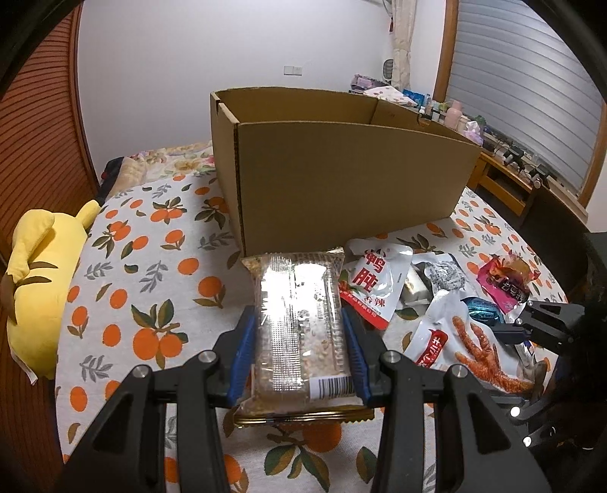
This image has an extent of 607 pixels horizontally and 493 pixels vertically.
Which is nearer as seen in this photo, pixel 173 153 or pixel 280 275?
pixel 280 275

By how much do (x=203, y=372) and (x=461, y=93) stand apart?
2.203 m

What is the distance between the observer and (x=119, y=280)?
0.169 metres

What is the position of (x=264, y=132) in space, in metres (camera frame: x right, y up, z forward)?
(-0.021, 0.068, 0.119)

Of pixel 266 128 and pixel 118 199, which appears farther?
pixel 118 199

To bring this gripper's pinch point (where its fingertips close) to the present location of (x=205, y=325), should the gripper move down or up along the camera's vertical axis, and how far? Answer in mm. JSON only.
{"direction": "down", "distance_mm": 19}

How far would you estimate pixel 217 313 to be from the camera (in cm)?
16.3

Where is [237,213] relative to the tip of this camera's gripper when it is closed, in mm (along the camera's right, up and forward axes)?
(-47, 63, 34)

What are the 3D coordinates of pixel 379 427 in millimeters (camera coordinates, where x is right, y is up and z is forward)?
(50, -112, 111)

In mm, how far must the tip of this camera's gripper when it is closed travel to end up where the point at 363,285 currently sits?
73

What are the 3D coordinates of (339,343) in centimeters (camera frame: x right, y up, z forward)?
(1.7, -4.0, 9.6)

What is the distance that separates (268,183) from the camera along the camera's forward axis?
0.145 m

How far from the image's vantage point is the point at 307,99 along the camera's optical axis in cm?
31.7

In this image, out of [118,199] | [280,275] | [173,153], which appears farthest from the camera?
[173,153]

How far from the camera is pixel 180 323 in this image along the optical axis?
0.152 meters

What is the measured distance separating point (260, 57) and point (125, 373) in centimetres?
212.0

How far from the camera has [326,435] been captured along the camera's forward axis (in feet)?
0.354

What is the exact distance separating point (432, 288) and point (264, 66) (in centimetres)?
207.3

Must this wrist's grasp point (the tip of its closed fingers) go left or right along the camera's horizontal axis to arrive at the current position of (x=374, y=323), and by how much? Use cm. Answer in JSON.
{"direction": "right", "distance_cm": 5.2}

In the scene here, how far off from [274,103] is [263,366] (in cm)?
35.0

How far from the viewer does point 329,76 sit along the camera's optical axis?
1715mm

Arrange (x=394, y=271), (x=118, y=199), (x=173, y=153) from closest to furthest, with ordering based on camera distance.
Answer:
(x=394, y=271) → (x=118, y=199) → (x=173, y=153)

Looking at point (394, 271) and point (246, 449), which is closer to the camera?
point (246, 449)

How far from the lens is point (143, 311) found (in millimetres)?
152

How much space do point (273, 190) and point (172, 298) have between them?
11.8cm

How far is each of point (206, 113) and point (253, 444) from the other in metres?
2.073

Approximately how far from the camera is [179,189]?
0.934ft
